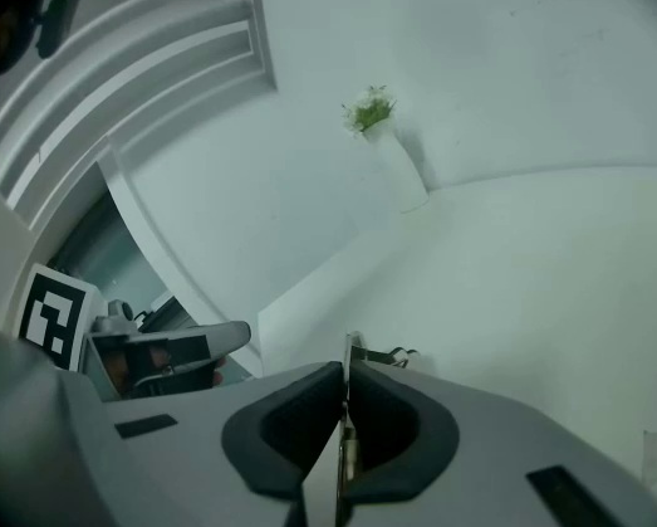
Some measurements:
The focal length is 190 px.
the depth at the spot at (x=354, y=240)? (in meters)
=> 0.503 m
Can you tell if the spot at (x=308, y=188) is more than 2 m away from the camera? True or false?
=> false
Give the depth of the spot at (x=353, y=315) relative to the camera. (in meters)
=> 0.248 m
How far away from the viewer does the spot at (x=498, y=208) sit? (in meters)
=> 0.236 m
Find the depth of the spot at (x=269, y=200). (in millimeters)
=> 961 mm
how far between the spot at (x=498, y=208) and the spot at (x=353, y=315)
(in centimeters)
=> 29.3 cm
